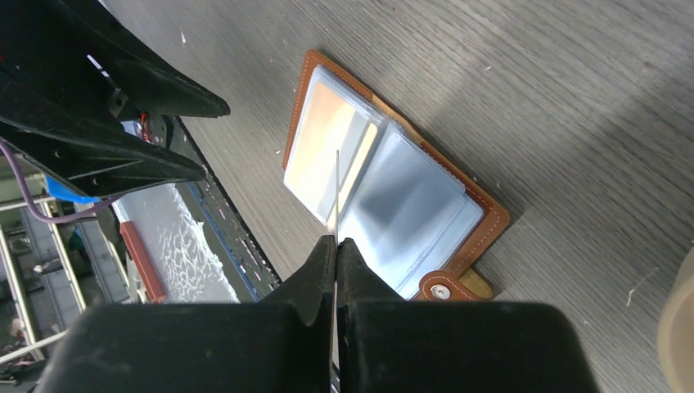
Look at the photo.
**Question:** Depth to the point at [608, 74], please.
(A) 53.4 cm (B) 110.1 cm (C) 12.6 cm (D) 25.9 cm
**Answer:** C

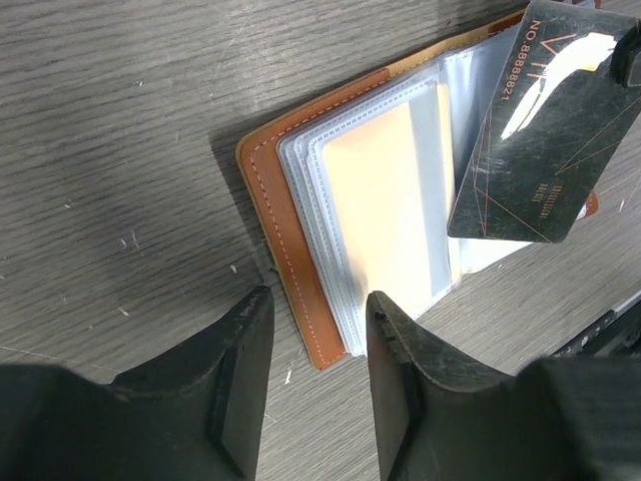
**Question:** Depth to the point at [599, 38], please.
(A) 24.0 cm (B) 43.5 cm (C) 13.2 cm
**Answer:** C

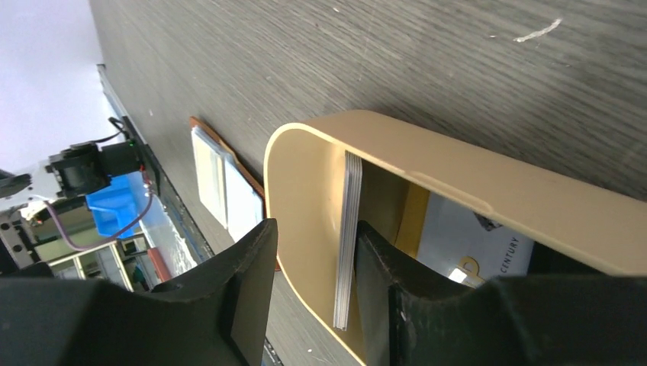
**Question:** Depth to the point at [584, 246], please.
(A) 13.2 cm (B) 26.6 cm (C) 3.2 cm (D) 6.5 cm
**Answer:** D

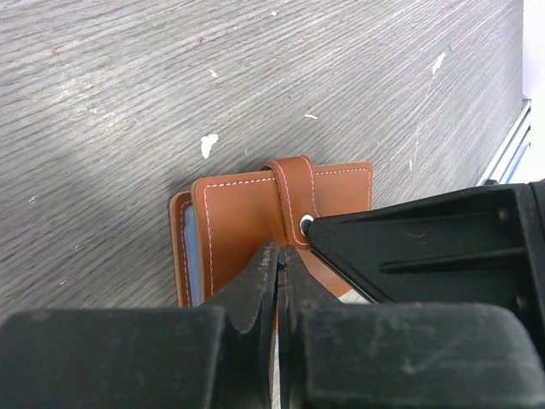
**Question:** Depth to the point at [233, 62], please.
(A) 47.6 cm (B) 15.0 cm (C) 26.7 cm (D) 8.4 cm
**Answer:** B

